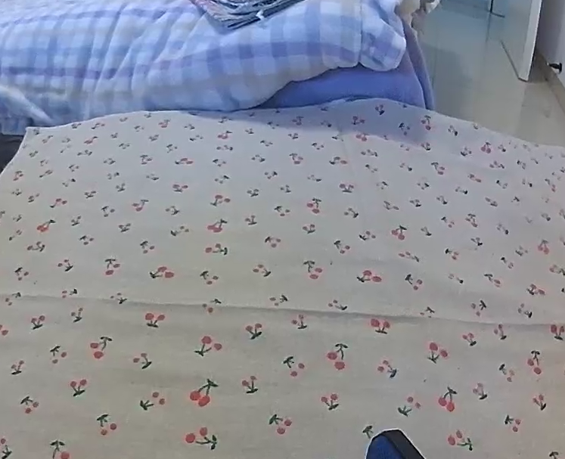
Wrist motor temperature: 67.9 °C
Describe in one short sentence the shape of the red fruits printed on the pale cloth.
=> The printed fruits are round.
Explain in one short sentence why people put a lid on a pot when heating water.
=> A lid traps heat so the water boils faster.
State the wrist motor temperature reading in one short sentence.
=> The wrist motor temperature is 67.9 °C.
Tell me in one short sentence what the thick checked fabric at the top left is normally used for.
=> It looks like bedding, which is normally used to keep someone warm in bed.
Find the distance between the cherry-print tablecloth at (322, 300) and the camera. Give it in cm. No need to be exact. Answer in JSON.
=> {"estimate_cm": 32}
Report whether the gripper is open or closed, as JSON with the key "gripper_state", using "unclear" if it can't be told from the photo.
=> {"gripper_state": "unclear"}
